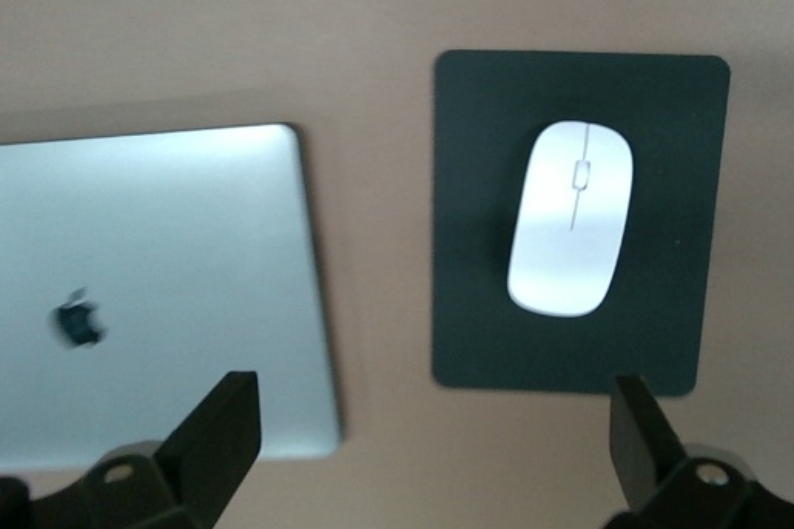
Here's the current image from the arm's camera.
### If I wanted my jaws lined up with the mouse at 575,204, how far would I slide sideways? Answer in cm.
right 6.6

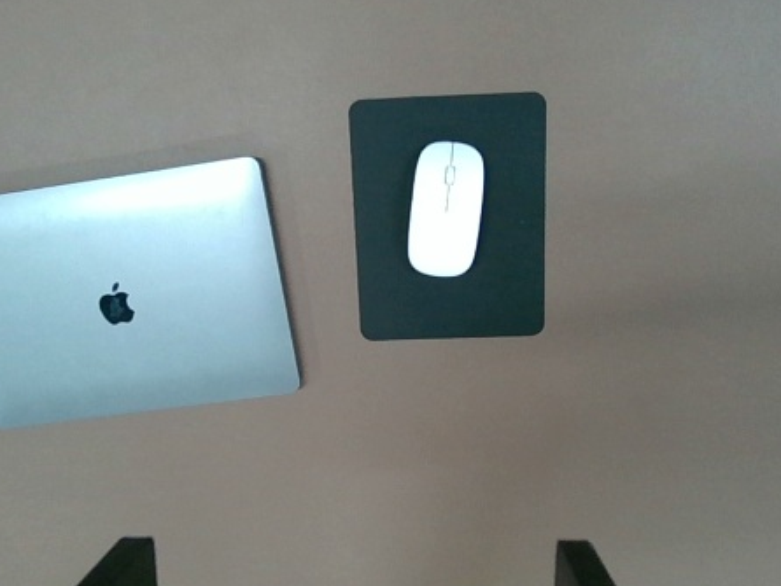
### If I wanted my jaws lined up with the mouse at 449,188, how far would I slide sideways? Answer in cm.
right 5.2

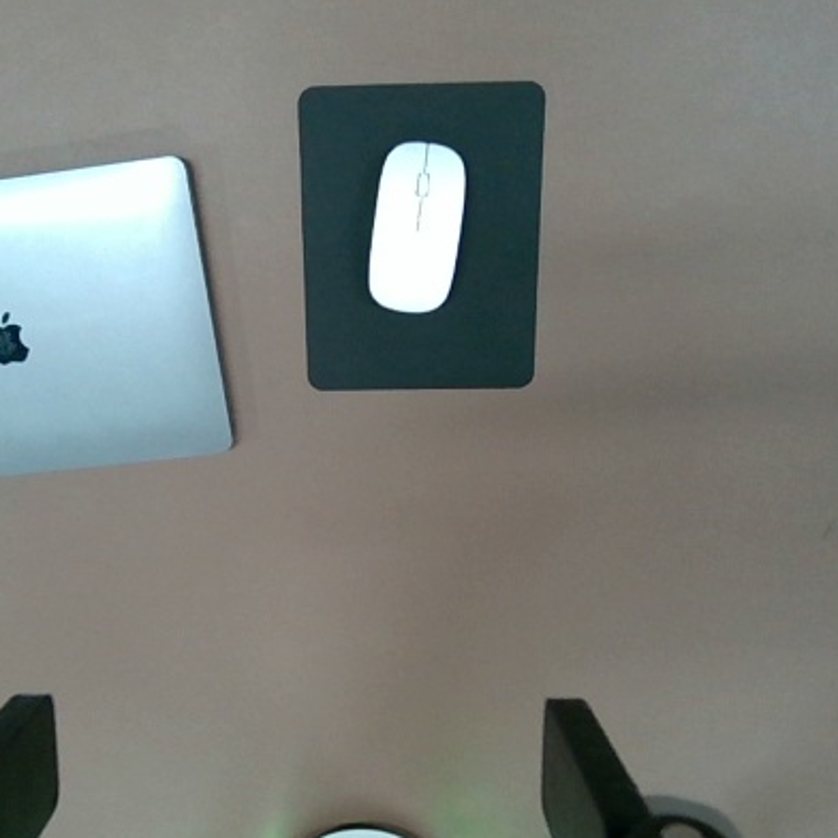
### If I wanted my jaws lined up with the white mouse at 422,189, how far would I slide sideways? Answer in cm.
right 5.6

